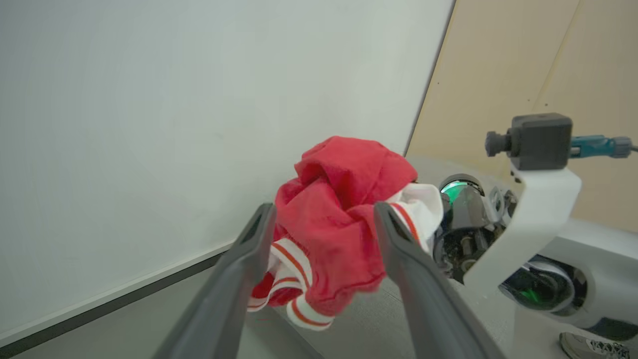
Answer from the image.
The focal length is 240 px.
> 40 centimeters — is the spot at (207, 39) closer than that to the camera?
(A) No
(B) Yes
A
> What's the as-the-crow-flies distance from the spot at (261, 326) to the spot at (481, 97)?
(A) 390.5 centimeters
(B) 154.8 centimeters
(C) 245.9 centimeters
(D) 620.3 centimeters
B
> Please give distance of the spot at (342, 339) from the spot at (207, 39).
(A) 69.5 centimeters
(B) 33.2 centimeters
A
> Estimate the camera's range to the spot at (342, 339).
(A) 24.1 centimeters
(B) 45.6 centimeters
B
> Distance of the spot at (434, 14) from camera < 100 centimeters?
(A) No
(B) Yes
A
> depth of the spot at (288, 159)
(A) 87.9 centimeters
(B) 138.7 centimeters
A
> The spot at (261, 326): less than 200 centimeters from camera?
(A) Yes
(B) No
A
